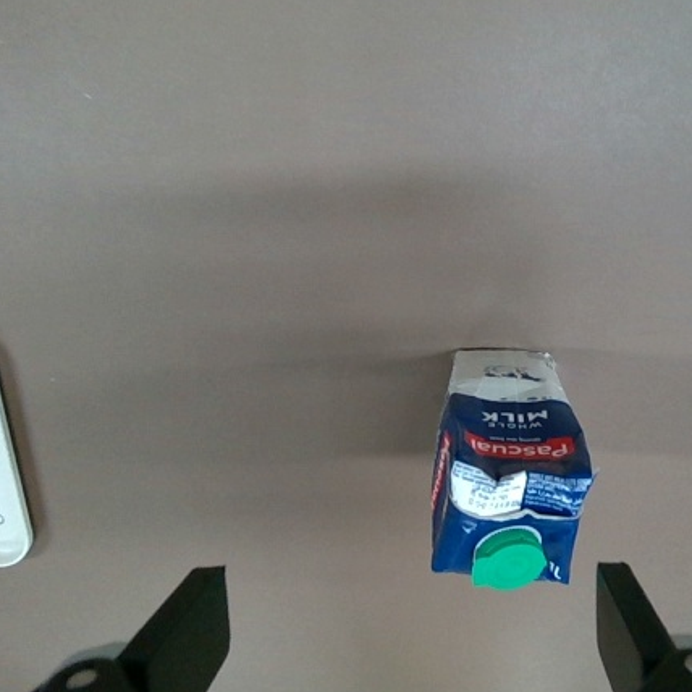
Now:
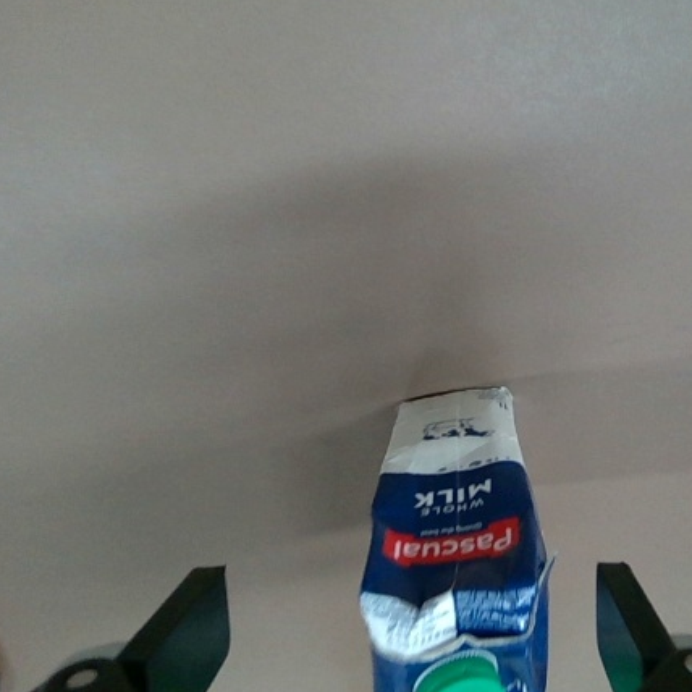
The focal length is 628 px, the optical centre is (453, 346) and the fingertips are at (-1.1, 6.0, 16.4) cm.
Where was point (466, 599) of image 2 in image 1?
[536, 478]
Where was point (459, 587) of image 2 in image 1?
[531, 470]
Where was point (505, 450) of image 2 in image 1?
[556, 393]
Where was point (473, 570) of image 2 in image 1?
[537, 465]
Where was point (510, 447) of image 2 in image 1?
[559, 392]
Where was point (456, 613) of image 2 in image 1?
[525, 489]
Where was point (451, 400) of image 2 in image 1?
[504, 354]
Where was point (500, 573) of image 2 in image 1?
[562, 467]
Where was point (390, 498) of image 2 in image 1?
[462, 410]
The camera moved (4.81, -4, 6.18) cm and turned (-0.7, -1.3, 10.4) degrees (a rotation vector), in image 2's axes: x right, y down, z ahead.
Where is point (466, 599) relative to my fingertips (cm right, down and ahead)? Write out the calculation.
In image 1: (536, 478)
Lens distortion: small
Corrected for the turn = (536, 478) rotated by (0.7, 1.3, -10.4) degrees = (572, 452)
Disparity in y = 452 - 599 = -147 px
Pixels from centre = 452 - 346 = 106 px
Depth = (focal length * move down - pixels from centre * move ahead) / disparity = (628 * (-4) - 106 * 6.18) / (-147) = (-2512 - 655.08) / (-147) = -3167.08 / (-147) = 21.5 cm
Right of the camera = (x - centre x) * depth / focal length = (466 - 453) * 21.5 / 628 = 0.4 cm
Down from the camera = (y - centre y) * depth / focal length = (599 - 346) * 21.5 / 628 = 8.7 cm
Offset = (right, down, depth) - fingertips = (0.4, 8.7, 21.5) - (-1.1, 6.0, 16.4) = (1.5, 2.7, 5.1) cm
Would the fingertips close on that exact spot? no
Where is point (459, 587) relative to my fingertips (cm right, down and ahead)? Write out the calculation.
In image 1: (531, 470)
Lens distortion: small
Corrected for the turn = (531, 470) rotated by (0.7, 1.3, -10.4) degrees = (566, 445)
Disparity in y = 445 - 587 = -142 px
Pixels from centre = 445 - 346 = 99 px
Depth = (focal length * move down - pixels from centre * move ahead) / disparity = (628 * (-4) - 99 * 6.18) / (-142) = (-2512 - 611.82) / (-142) = -3123.82 / (-142) = 22.0 cm
Right of the camera = (x - centre x) * depth / focal length = (459 - 453) * 22.0 / 628 = 0.2 cm
Down from the camera = (y - centre y) * depth / focal length = (587 - 346) * 22.0 / 628 = 8.4 cm
Offset = (right, down, depth) - fingertips = (0.2, 8.4, 22.0) - (-1.1, 6.0, 16.4) = (1.3, 2.4, 5.6) cm
Would the fingertips close on that exact spot? no
